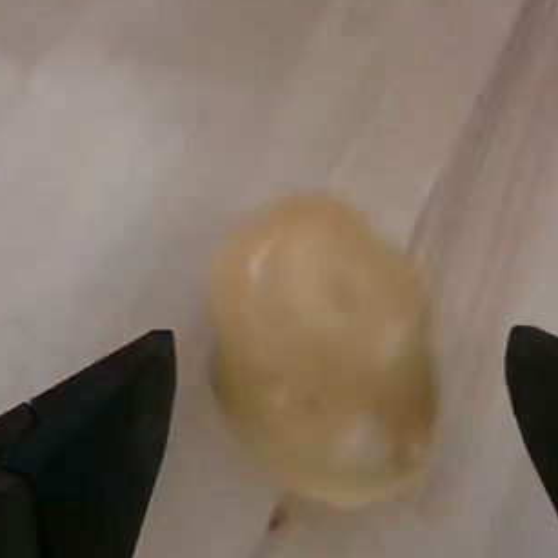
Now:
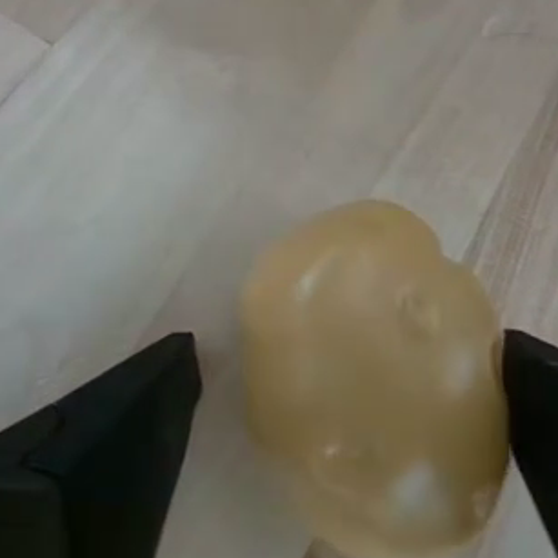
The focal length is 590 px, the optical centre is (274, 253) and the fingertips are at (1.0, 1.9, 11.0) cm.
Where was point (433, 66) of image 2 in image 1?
[375, 74]
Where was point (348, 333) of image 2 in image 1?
[291, 304]
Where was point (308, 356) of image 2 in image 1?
[260, 331]
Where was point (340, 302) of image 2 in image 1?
[285, 278]
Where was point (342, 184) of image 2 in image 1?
[294, 182]
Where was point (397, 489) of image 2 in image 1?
[343, 438]
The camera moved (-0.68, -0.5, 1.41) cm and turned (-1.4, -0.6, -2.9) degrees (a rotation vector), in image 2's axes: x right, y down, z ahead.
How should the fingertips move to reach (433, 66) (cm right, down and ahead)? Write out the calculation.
In image 1: (375, 74)
Lens distortion: small
Corrected for the turn = (375, 74) rotated by (1.4, 0.6, 2.9) degrees = (392, 63)
Shift in x = 392 - 433 = -41 px
Pixels from centre = 392 - 274 = 118 px
Depth = (focal length * move right - pixels from centre * move ahead) / shift = (590 * (-0.68) - 118 * 1.41) / (-41) = (-401.2 - 166.38) / (-41) = -567.58 / (-41) = 13.8 cm
Right of the camera = (x - centre x) * depth / focal length = (433 - 274) * 13.8 / 590 = 3.7 cm
Down from the camera = (y - centre y) * depth / focal length = (66 - 253) * 13.8 / 590 = -4.4 cm
From the fingertips = (right, down, depth) - fingertips = (3.7, -4.4, 13.8) - (1.0, 1.9, 11.0) = (2.7, -6.3, 2.8) cm
Between the fingers? no
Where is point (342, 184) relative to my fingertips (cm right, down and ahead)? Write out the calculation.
In image 1: (294, 182)
Lens distortion: small
Corrected for the turn = (294, 182) rotated by (1.4, 0.6, 2.9) degrees = (304, 169)
Shift in x = 304 - 342 = -38 px
Pixels from centre = 304 - 274 = 30 px
Depth = (focal length * move right - pixels from centre * move ahead) / shift = (590 * (-0.68) - 30 * 1.41) / (-38) = (-401.2 - 42.3) / (-38) = -443.5 / (-38) = 11.7 cm
Right of the camera = (x - centre x) * depth / focal length = (342 - 274) * 11.7 / 590 = 1.3 cm
Down from the camera = (y - centre y) * depth / focal length = (184 - 253) * 11.7 / 590 = -1.4 cm
From the fingertips = (right, down, depth) - fingertips = (1.3, -1.4, 11.7) - (1.0, 1.9, 11.0) = (0.3, -3.3, 0.7) cm
Between the fingers? no
